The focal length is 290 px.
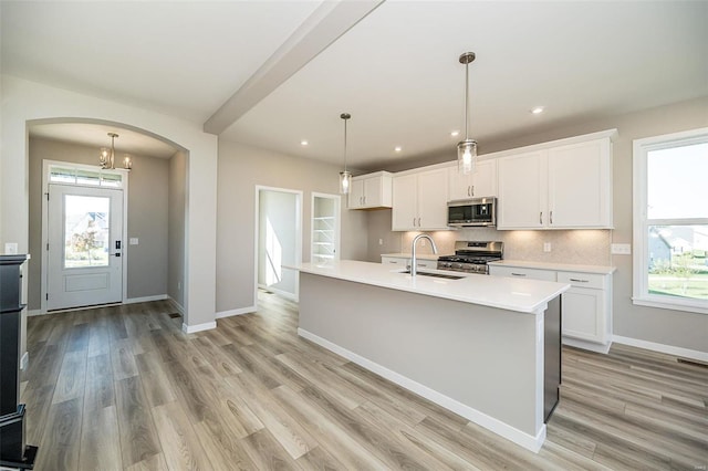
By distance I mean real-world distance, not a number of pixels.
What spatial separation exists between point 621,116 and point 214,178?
5196mm

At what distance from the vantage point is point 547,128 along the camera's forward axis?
3.85 meters

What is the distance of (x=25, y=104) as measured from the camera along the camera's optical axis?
2758 millimetres

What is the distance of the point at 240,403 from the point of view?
88.0 inches

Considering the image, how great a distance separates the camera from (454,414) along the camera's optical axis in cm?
211

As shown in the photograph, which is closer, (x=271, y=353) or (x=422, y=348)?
(x=422, y=348)

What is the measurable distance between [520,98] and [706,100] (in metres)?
1.89

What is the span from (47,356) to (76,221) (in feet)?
8.93

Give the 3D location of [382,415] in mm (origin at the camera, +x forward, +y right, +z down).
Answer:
(2094, 204, 1302)

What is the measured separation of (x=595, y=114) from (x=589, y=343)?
2.66 m

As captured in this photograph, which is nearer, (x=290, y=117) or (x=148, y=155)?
(x=290, y=117)

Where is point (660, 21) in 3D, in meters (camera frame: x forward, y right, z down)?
(1.95, 2.07, -1.44)

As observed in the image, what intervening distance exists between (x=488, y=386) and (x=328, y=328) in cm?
179

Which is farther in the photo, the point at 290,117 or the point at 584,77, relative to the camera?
the point at 290,117

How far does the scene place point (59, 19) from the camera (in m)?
2.00

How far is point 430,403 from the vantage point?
225 centimetres

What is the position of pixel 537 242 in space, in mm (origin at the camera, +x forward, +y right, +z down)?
(4066, 2576, 101)

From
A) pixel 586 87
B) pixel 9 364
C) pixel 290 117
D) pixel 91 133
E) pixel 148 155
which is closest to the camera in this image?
pixel 9 364

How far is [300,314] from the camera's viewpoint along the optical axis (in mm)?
3672

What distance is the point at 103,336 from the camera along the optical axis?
3.58 metres

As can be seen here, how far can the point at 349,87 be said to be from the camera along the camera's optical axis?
283 centimetres

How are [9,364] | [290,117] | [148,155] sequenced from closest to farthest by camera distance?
[9,364] → [290,117] → [148,155]

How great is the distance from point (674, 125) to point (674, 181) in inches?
23.9
